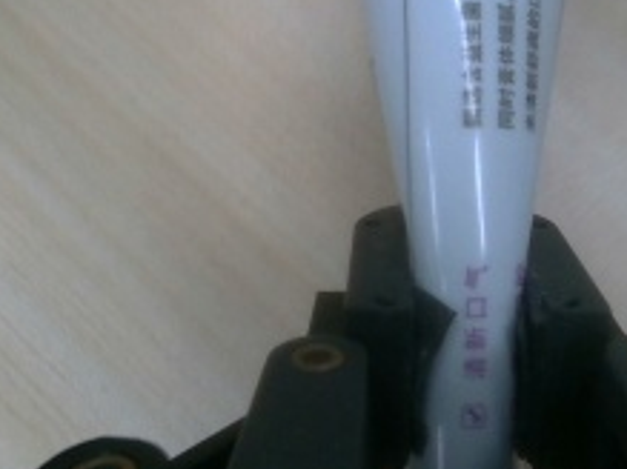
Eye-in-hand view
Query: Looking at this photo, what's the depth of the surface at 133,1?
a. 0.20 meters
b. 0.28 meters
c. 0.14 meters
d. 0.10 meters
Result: c.
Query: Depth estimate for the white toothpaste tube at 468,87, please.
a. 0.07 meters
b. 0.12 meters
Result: a.
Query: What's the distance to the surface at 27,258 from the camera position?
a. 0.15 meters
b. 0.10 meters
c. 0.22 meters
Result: a.
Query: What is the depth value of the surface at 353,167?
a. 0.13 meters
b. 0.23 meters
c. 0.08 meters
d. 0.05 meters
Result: a.
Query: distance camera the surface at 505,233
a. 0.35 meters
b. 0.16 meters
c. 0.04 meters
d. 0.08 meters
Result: d.
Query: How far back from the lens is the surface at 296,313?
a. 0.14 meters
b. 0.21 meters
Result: a.
